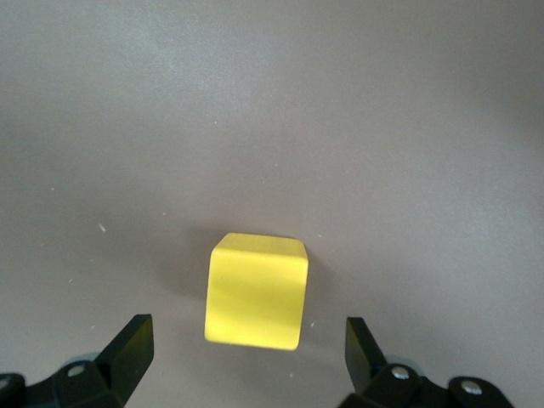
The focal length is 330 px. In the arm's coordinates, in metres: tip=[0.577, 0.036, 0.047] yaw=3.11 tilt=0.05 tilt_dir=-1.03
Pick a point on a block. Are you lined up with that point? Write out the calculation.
Block: at (255, 291)
Spot straight below the gripper: (252, 325)
Error right in the image ≈ 0.001 m
Error up in the image ≈ 0.017 m
Image right, in the arm's axes = (cos(yaw), sin(yaw)) = (cos(3.11), sin(3.11)) = (-1.000, 0.032)
Image up, in the arm's axes = (-sin(yaw), cos(yaw)) = (-0.032, -1.000)
Move = error right × image right + error up × image up = 0.001 × (-1.000, 0.032) + 0.017 × (-0.032, -1.000) = (-0.002, -0.017) m
Goal = tip + move = (0.577, 0.036) + (-0.002, -0.017) = (0.575, 0.019) m
Length of the move = √((-0.002)² + (-0.017)²) = 0.017 m
Lined up (within 0.02 m)? 0.017 < 0.02, so yes
